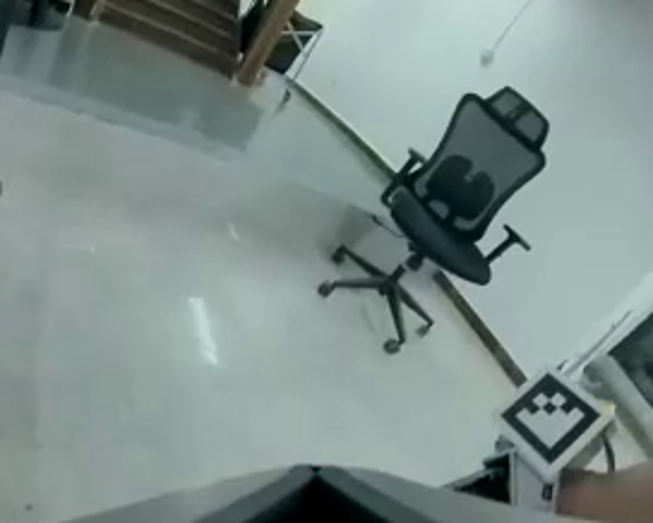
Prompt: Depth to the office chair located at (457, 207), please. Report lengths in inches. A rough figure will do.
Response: About 66 inches.

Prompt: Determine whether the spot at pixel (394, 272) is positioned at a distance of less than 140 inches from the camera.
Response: Yes.

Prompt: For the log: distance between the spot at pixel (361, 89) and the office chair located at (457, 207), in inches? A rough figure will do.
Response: About 98 inches.

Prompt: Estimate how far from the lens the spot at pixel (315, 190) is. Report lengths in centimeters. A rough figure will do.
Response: About 170 centimeters.

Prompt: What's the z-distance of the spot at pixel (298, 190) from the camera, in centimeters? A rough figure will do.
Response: About 165 centimeters.

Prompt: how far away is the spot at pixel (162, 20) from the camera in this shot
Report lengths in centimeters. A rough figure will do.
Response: About 254 centimeters.

